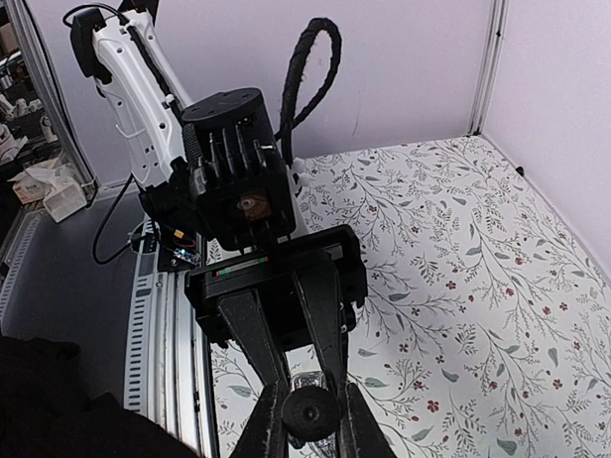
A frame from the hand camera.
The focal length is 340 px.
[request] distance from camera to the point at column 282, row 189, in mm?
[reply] Approximately 124 millimetres.
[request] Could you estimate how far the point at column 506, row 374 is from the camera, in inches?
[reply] About 15.2 inches from the camera.
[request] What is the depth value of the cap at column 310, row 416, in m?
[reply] It's about 0.073 metres away.
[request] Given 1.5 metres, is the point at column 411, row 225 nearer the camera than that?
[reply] Yes.
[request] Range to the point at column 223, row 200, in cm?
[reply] Roughly 11.9 centimetres from the viewpoint.
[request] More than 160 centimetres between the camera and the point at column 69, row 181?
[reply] No.
